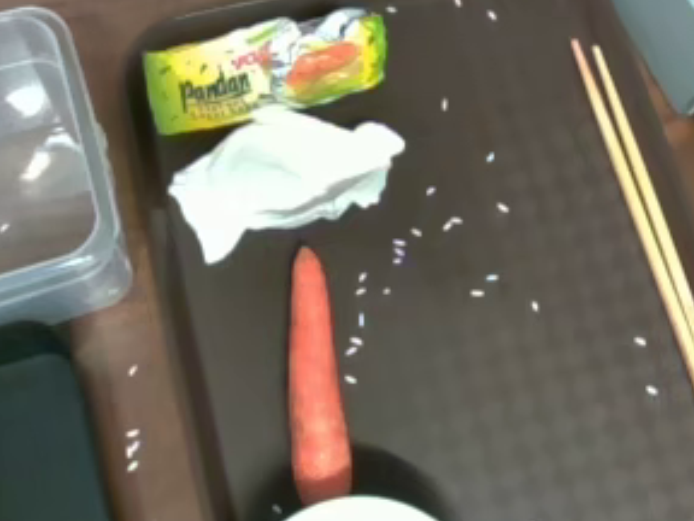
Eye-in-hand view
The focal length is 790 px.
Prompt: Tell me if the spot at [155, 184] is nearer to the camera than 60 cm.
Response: yes

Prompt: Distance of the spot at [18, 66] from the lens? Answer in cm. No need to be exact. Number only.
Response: 39

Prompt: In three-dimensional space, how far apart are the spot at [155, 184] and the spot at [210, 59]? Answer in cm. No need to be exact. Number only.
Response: 8

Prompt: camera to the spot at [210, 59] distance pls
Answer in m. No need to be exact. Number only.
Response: 0.47

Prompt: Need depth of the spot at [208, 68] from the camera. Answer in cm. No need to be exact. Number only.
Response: 47

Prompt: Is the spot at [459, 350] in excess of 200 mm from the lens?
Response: yes

